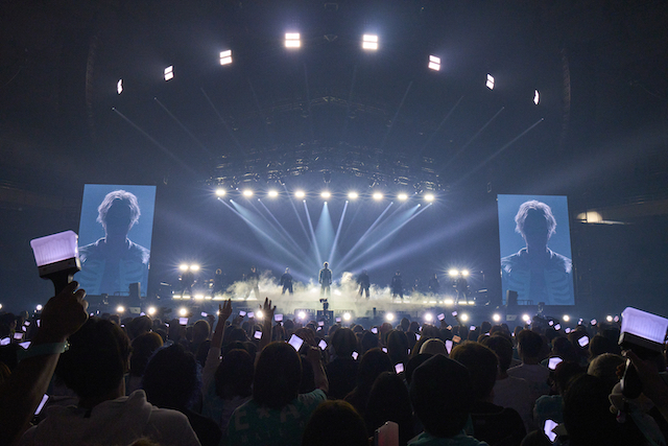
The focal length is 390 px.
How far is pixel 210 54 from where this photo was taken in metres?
11.6

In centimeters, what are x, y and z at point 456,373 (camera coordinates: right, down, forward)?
(53, 65, 170)

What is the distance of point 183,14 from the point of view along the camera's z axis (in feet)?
32.8

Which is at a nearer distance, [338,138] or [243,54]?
[243,54]

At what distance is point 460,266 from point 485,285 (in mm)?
1857

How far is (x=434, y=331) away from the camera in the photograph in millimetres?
5637

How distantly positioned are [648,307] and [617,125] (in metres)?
8.41

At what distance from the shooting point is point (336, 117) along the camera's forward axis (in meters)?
15.6

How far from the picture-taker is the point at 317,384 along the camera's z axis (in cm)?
304

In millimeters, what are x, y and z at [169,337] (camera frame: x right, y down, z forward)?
(-2842, 1985, 6750)

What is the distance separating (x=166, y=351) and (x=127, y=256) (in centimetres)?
1731

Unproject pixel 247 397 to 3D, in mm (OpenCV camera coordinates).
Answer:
(-628, 1271, 2846)

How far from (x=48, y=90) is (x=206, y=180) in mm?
7158

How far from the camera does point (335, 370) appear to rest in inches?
148

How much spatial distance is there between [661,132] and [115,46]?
20.3 m

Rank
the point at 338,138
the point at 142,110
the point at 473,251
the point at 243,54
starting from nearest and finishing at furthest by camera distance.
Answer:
the point at 243,54 < the point at 142,110 < the point at 338,138 < the point at 473,251

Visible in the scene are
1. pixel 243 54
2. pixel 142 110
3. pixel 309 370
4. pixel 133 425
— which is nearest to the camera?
pixel 133 425

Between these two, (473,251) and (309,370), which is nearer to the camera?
(309,370)

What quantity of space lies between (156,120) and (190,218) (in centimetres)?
753

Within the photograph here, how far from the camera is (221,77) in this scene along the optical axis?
41.7 feet

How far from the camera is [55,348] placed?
117 cm

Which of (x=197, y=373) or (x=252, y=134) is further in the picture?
(x=252, y=134)

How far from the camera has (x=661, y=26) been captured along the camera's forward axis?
1121cm
